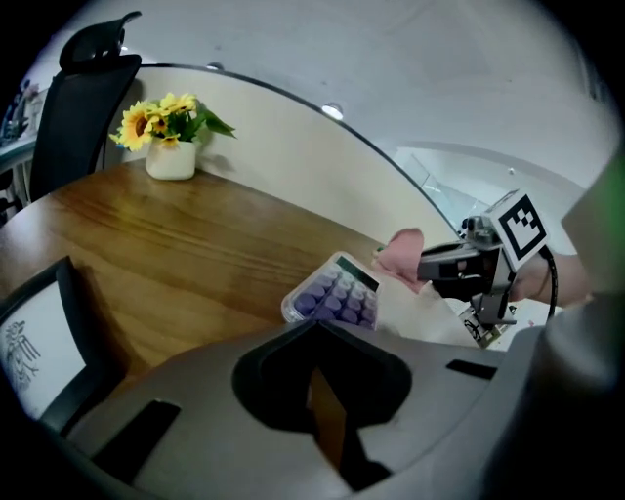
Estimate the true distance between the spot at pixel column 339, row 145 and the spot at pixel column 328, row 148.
From the spot at pixel column 339, row 145 to the spot at pixel column 328, row 148 it is 3.3 centimeters.
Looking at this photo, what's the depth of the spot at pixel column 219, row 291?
The spot at pixel column 219, row 291 has a depth from the camera of 11.8 centimeters.
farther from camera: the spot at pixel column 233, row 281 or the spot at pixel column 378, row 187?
Ranking the spot at pixel column 233, row 281 and the spot at pixel column 378, row 187 by depth, the farther comes out as the spot at pixel column 378, row 187.
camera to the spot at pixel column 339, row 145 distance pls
The camera's distance to the spot at pixel column 339, row 145 comes out to 35.6 centimeters.
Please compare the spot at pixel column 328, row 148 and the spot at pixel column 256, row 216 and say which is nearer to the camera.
Between the spot at pixel column 256, row 216 and the spot at pixel column 328, row 148, the nearer to the camera turns out to be the spot at pixel column 256, row 216.
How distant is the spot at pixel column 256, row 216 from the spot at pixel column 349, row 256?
A string stretched from the spot at pixel column 349, row 256 to the spot at pixel column 256, row 216 would measure 18.3 centimeters.
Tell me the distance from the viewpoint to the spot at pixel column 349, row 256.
The camera depth at the spot at pixel column 349, row 256 is 23.7 centimeters.
